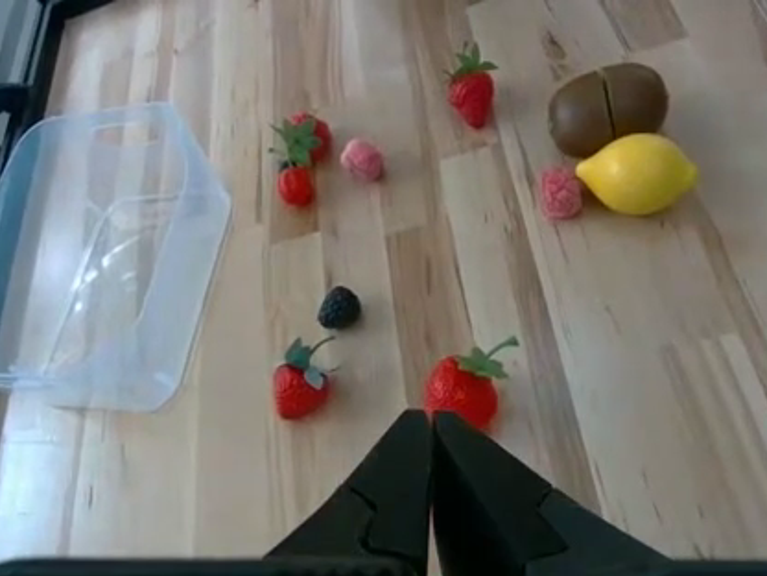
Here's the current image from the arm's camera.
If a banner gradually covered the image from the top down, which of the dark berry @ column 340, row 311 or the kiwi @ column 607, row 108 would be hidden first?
the kiwi

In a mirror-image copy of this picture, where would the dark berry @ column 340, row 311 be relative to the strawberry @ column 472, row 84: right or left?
right

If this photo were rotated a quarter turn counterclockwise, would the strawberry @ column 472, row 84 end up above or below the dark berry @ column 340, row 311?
above

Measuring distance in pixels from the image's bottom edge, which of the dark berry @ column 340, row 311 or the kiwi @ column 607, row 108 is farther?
the kiwi

